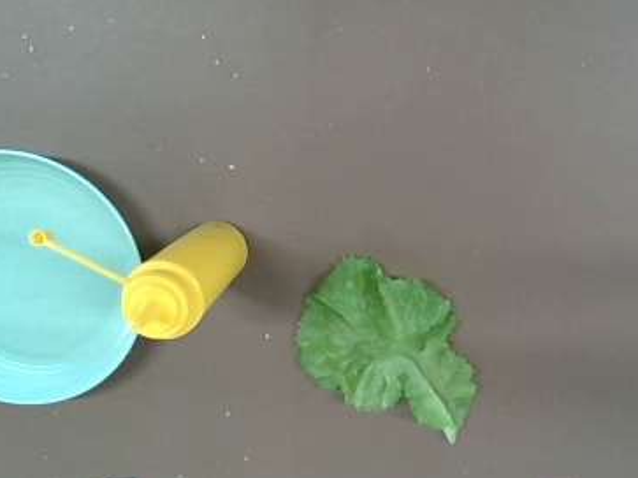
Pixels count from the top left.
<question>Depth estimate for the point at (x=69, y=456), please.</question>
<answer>approximately 59 cm</answer>
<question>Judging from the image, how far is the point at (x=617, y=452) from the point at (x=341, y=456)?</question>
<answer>approximately 23 cm</answer>
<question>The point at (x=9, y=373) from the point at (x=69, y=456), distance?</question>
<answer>approximately 9 cm</answer>
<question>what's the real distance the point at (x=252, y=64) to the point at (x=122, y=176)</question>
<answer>approximately 13 cm</answer>
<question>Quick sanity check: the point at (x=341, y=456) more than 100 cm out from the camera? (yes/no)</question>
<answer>no</answer>
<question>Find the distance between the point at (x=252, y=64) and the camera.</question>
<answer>approximately 51 cm</answer>
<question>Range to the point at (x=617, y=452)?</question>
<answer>approximately 53 cm</answer>
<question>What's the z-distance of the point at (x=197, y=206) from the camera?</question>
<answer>approximately 53 cm</answer>
